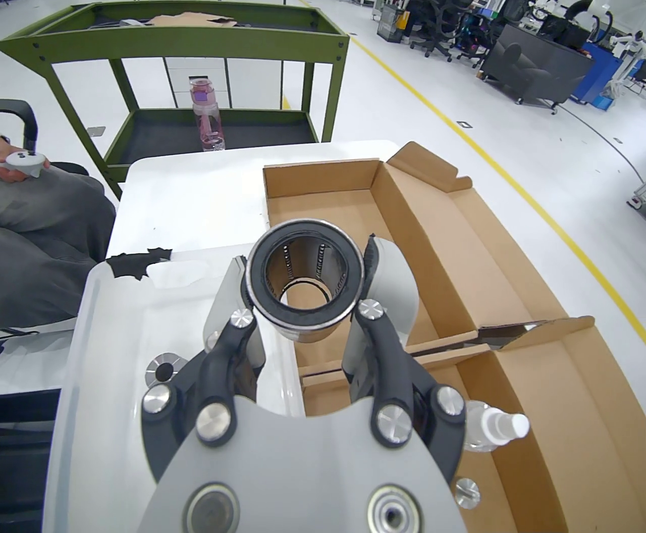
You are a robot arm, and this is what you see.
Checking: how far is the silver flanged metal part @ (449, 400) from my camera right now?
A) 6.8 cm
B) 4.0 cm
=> A) 6.8 cm
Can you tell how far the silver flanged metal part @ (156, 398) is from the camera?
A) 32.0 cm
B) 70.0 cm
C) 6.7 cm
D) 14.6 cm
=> C) 6.7 cm
